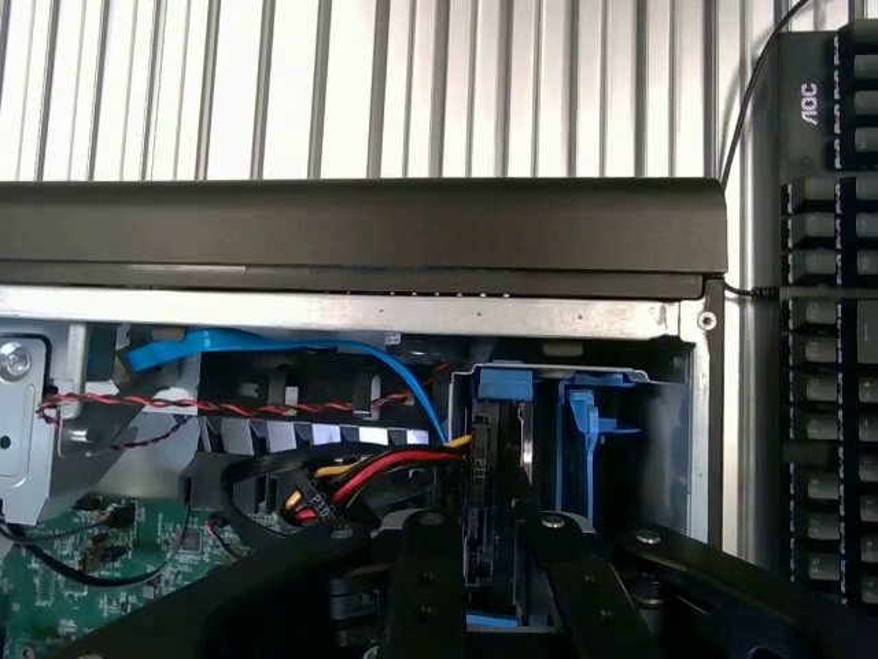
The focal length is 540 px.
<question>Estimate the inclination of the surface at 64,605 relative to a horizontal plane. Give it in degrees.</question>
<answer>~4°</answer>
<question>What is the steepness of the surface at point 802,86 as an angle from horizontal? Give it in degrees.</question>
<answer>~10°</answer>
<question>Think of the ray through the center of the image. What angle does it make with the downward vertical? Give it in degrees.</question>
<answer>~10°</answer>
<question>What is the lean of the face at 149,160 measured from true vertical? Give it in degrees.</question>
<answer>~90°</answer>
